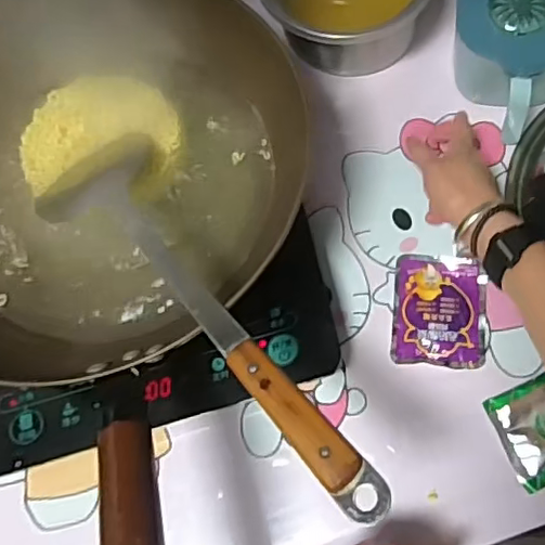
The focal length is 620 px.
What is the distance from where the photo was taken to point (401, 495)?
19.06 inches

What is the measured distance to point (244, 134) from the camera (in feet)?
1.699

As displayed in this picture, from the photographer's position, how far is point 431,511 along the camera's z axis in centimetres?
47.5

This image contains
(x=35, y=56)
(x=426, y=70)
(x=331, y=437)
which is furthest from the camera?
(x=426, y=70)

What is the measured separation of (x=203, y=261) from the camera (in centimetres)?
49.1

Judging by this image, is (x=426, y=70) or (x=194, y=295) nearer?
(x=194, y=295)

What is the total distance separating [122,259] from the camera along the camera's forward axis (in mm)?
507

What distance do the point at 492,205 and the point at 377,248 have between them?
12.1 centimetres

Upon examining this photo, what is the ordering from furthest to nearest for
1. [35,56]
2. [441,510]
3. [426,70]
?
[426,70] → [35,56] → [441,510]

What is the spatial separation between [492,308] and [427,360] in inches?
2.81

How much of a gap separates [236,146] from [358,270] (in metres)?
0.147

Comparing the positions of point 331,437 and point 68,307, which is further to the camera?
point 68,307

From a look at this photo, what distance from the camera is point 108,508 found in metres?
0.383

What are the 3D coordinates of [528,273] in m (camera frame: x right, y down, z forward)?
(0.177, 0.001, 0.406)

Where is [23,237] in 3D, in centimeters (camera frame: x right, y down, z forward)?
(-18.4, -3.1, 52.6)

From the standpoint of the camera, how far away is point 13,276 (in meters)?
0.517

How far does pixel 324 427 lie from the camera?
1.188 feet

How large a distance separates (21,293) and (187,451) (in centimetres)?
17.4

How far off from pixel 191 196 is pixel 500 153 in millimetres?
276

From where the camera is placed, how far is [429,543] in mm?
470

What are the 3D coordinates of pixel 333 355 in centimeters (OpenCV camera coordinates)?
(5.0, 6.2, 48.7)

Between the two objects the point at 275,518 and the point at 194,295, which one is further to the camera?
the point at 275,518

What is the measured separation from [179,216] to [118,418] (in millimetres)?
163
